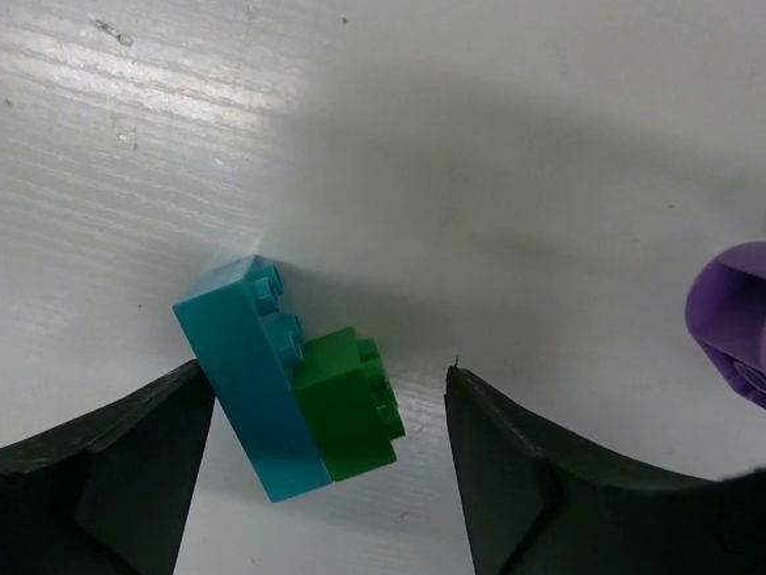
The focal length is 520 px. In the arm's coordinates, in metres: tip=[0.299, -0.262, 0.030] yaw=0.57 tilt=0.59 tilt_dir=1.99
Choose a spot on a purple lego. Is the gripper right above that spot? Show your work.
Purple lego: pixel (727, 300)
Spot straight below the gripper: (326, 376)
Offset right in the picture ≈ 0.124 m
Offset up in the picture ≈ 0.019 m
Picture right, in the arm's axes = (cos(yaw), sin(yaw)) = (cos(0.57), sin(0.57)) = (0.842, 0.540)
Picture up, in the arm's axes = (-sin(yaw), cos(yaw)) = (-0.540, 0.842)
Move = offset right × picture right + offset up × picture up = 0.124 × (0.842, 0.540) + 0.019 × (-0.540, 0.842) = (0.094, 0.083) m
Goal = tip + move = (0.299, -0.262) + (0.094, 0.083) = (0.393, -0.179) m
Length of the move = √(0.094² + 0.083²) = 0.125 m
Lined up (within 0.02 m)? 0.125 ≥ 0.02, so no
